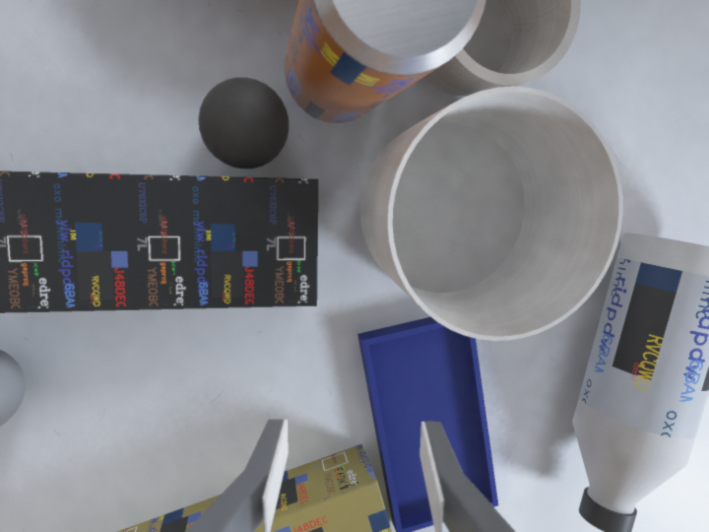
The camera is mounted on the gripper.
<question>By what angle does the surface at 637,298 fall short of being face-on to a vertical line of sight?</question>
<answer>70°</answer>
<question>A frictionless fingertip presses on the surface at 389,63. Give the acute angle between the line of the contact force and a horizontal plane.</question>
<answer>45°</answer>
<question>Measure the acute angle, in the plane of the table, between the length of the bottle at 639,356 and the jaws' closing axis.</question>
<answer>78°</answer>
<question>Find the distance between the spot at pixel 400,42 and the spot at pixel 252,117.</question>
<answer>4.0 in</answer>
